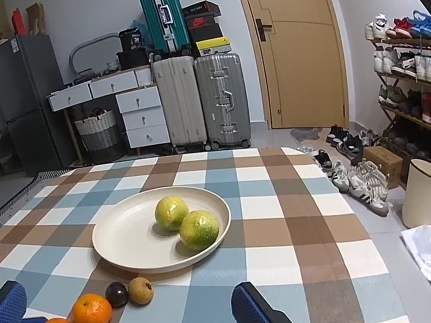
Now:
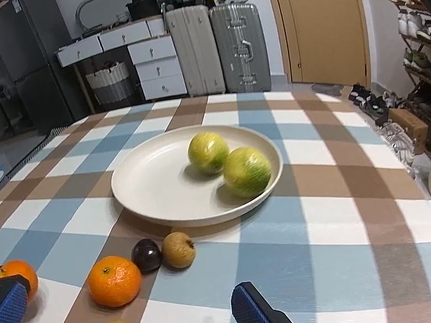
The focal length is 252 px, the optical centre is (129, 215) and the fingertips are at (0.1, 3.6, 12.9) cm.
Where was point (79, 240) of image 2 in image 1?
[65, 281]
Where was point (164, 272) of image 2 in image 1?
[130, 307]
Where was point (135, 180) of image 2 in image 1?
[112, 234]
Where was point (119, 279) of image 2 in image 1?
[95, 310]
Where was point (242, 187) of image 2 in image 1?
[192, 243]
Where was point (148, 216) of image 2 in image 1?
[120, 265]
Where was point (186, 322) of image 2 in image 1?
out of view
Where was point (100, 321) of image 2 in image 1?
out of view
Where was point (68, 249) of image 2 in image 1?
[55, 288]
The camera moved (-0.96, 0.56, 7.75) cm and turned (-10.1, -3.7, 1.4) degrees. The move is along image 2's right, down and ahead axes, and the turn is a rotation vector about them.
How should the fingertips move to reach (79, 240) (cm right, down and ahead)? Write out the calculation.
Match in image 1: (65, 281)
Lens distortion: small
Without the rotation = (65, 281) rotated by (10.1, 3.7, -1.4) degrees = (85, 236)
Disparity in x = 85 − 79 = 6 px, too small to triangulate
Estimated depth ≈ 29.7 cm
Right of the camera = (x − centre x) × depth / focal length = (79 − 129) × 29.7 / 252 = -5.9 cm
Down from the camera = (y − centre y) × depth / focal length = (240 − 215) × 29.7 / 252 = 2.9 cm
From the fingertips = (right, down, depth) − fingertips = (-5.9, 2.9, 29.7) − (0.1, 3.6, 12.9) = (-6.0, -0.7, 16.8) cm
Between the fingers? no
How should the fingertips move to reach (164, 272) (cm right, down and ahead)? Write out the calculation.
Match in image 1: (130, 307)
Lens distortion: too large to triangulate
Estimated depth ≈ 22.4 cm
Right of the camera ≈ 3.2 cm
Down from the camera ≈ 5.3 cm
From the fingertips = (right, down, depth) − fingertips = (3.2, 5.3, 22.4) − (0.1, 3.6, 12.9) = (3.1, 1.7, 9.5) cm
Between the fingers? no
